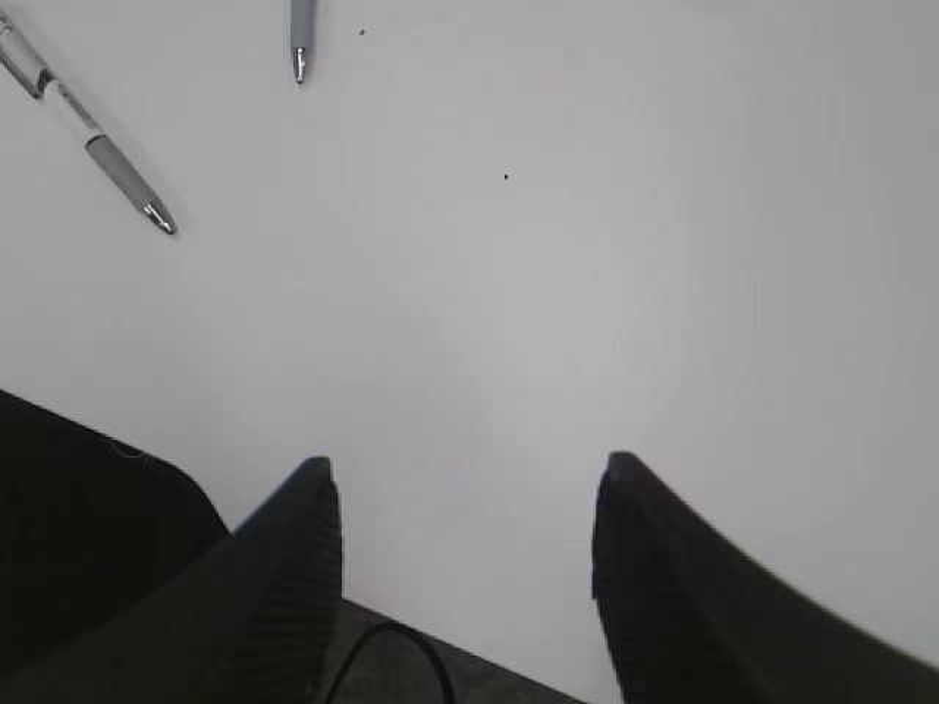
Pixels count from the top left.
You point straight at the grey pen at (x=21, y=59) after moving 21 cm to the left and 5 cm up.
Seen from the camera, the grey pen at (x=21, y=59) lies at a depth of 34 cm.
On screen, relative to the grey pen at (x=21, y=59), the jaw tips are lower.
